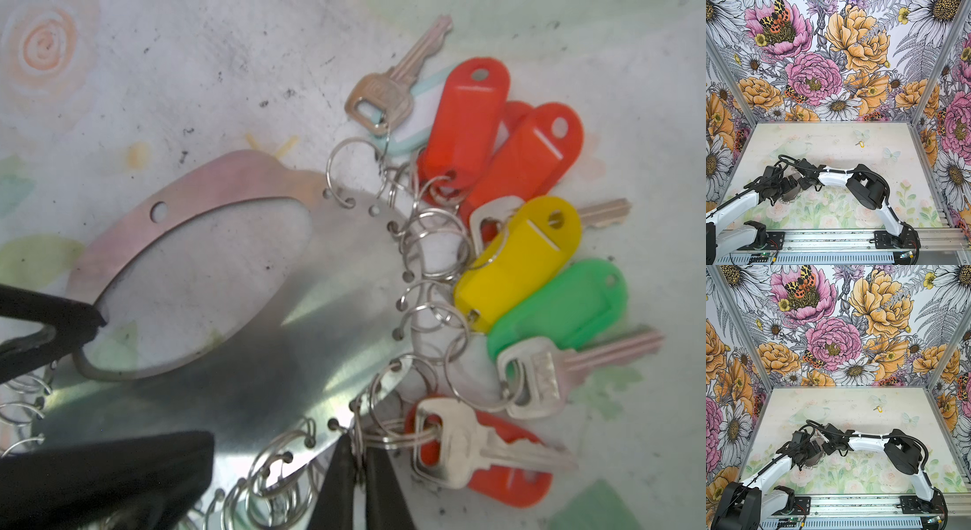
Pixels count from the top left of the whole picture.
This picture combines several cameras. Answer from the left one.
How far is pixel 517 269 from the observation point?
9.7 cm

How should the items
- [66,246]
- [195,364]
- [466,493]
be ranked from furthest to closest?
1. [66,246]
2. [195,364]
3. [466,493]

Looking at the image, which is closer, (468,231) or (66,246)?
(468,231)

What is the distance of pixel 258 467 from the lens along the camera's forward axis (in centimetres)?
10.4

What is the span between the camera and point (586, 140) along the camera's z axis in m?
0.106

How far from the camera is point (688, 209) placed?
9.7 centimetres

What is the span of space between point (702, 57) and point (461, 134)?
0.086 m

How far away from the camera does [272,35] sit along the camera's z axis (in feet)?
0.440

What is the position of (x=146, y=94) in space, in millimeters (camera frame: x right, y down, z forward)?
(-95, -73, 142)

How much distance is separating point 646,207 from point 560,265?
0.120 ft

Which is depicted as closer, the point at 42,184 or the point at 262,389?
the point at 262,389

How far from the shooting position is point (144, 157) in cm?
13.7

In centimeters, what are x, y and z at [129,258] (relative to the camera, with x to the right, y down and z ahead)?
(-9.7, -0.2, 13.1)

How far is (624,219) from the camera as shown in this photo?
100 mm

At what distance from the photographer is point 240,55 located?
0.136 metres

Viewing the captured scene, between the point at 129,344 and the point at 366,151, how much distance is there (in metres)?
0.123

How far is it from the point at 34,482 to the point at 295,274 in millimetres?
80
